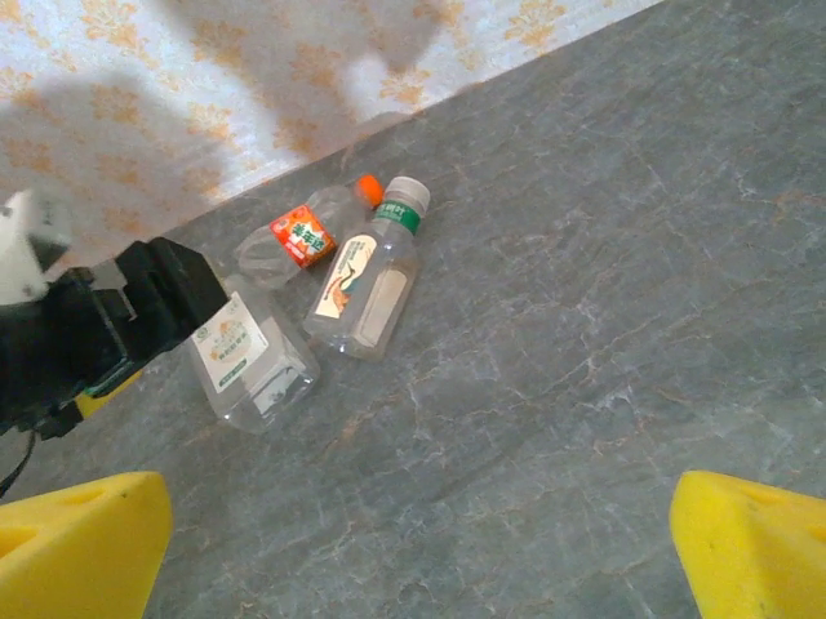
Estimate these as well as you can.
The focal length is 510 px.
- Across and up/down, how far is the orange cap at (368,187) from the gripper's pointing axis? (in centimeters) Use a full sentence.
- The alignment correction needed for the orange cap at (368,187) in the gripper frame is 4.9 cm left and 4.1 cm down.
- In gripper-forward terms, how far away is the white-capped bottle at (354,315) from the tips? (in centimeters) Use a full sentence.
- The axial distance from the jaws to the white-capped bottle at (354,315) is 28.5 cm.
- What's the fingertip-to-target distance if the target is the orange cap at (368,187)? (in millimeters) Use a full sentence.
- From the fingertips, the distance to the orange cap at (368,187) comes to 433 mm.
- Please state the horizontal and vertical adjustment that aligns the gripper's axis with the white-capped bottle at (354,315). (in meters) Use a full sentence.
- The in-plane displacement from the gripper axis to the white-capped bottle at (354,315) amounts to 0.051 m left and 0.108 m down.
